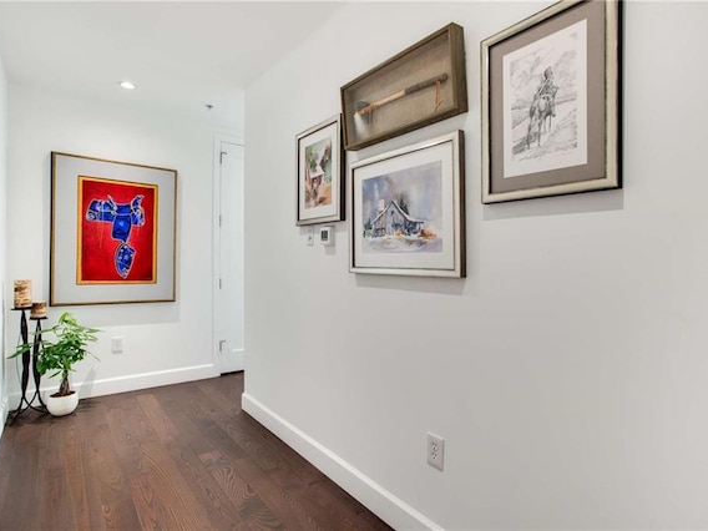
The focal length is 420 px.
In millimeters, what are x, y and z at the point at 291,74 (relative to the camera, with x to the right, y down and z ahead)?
(-376, -1141, 2507)

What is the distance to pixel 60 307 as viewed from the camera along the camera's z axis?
3.20 metres

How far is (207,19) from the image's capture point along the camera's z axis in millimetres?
2169

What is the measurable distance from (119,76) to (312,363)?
2369 millimetres

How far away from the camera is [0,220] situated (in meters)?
2.67

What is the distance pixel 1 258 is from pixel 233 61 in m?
2.00

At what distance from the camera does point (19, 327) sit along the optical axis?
305 cm

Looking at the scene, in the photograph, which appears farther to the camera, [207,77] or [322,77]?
[207,77]

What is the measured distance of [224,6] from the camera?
6.77ft

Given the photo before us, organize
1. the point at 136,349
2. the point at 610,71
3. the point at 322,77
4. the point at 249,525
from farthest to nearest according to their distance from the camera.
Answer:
the point at 136,349 → the point at 322,77 → the point at 249,525 → the point at 610,71

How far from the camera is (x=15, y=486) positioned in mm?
2007

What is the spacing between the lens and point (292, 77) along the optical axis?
2.50 metres

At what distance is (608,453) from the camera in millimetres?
1127

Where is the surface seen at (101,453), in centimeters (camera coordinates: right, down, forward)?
(-142, 106, 236)

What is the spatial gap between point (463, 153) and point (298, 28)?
1.36 m

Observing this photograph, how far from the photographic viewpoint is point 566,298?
3.96 feet

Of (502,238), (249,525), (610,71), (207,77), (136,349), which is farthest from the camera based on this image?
(136,349)

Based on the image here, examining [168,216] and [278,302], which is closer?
[278,302]

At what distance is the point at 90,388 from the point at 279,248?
6.83 ft

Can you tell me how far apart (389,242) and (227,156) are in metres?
2.77

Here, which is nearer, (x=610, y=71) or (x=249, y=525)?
(x=610, y=71)

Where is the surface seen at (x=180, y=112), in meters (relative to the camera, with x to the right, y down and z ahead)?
(-1.49, -1.31, 3.60)

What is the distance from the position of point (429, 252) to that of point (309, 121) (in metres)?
1.18
